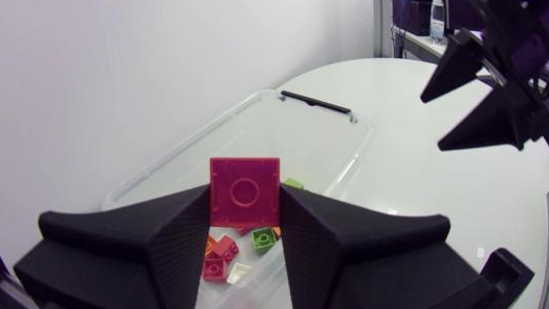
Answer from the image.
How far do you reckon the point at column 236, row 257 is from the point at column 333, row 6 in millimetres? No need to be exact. Just about 975 mm.
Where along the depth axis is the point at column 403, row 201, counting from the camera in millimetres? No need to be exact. I'd say 368 mm.
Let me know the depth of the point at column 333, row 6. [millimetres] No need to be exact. It's roughly 838 mm from the lens.
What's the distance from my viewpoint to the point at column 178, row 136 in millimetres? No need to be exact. About 529 mm.
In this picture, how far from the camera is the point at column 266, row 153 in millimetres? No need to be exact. Depth: 390 mm.
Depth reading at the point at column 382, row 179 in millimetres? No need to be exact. I'd say 412 mm.
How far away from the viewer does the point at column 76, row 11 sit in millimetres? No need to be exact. I'd estimate 244 mm.
